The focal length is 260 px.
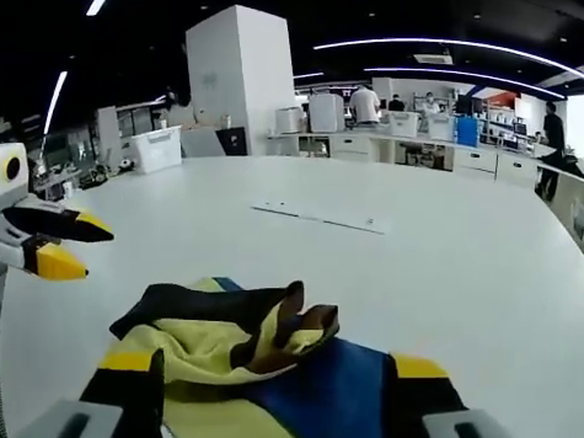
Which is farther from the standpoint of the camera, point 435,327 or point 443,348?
point 435,327

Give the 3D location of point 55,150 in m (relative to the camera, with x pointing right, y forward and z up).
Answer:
(-5.241, 3.878, 1.675)

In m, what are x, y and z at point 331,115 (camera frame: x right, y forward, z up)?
(0.390, 2.340, 1.000)

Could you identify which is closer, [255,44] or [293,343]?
[293,343]

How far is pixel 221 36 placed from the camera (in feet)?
8.233

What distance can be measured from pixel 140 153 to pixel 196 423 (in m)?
1.360

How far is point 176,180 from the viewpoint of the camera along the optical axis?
95.7 centimetres

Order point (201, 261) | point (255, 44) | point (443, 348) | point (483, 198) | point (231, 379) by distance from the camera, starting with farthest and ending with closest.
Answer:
point (255, 44), point (483, 198), point (201, 261), point (443, 348), point (231, 379)

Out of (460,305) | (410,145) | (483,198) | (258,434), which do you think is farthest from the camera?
(410,145)

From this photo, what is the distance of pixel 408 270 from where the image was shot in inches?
12.27

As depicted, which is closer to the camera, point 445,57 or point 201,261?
point 201,261

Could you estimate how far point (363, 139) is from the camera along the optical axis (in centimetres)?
224.3

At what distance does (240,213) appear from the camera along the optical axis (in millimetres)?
540

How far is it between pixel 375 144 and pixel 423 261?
2.296 meters

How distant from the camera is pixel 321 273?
1.053ft

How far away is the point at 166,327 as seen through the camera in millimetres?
178

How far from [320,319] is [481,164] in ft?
7.254

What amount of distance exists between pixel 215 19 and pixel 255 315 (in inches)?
140.17

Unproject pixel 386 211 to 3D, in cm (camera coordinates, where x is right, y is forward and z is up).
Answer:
(19.4, 50.6, 1.8)

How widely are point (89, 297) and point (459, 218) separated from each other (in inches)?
26.23

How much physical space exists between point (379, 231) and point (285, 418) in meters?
0.348

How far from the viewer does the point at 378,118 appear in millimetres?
4166

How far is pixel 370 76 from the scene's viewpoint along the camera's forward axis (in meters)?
5.843
